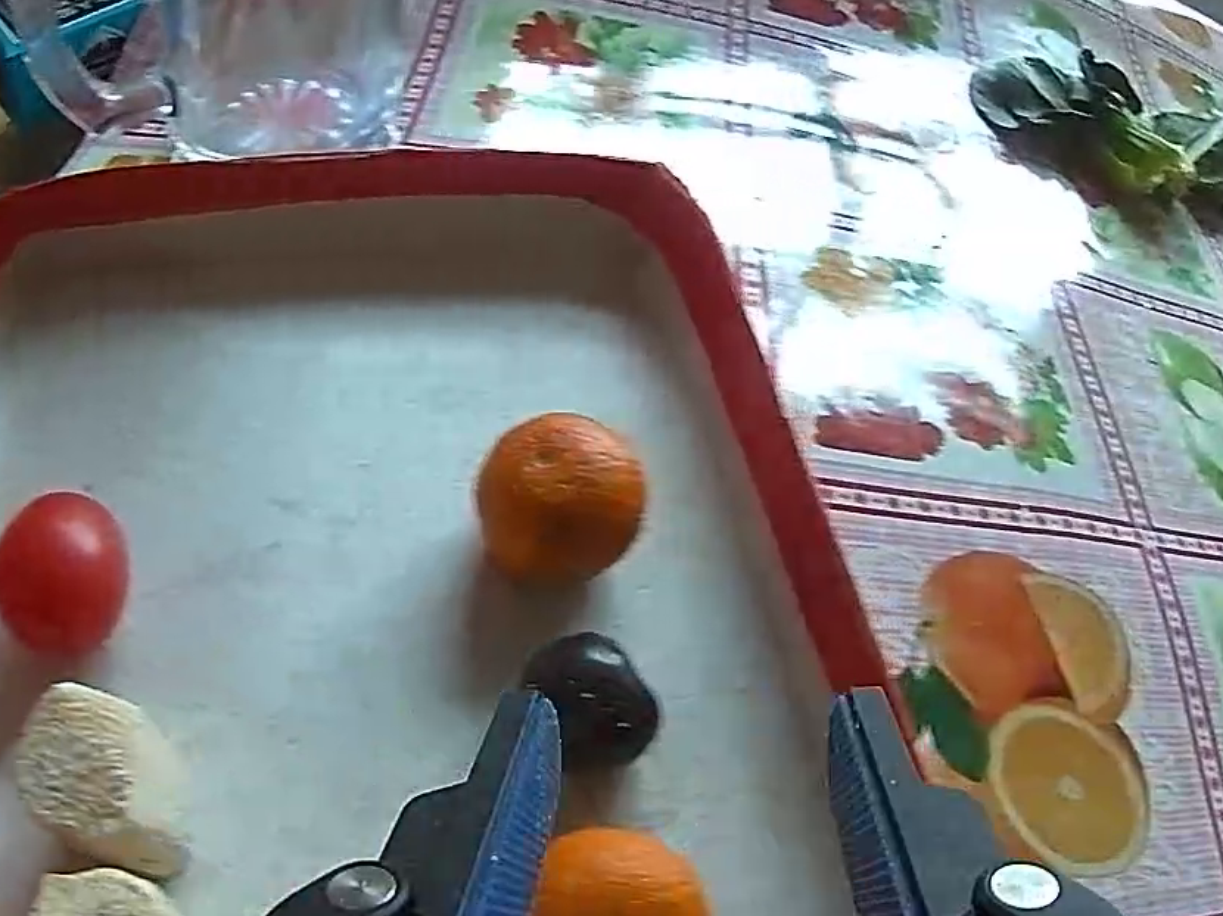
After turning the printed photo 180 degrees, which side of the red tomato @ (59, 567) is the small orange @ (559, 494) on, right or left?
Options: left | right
left
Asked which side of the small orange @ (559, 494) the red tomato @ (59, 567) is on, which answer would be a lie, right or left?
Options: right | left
right
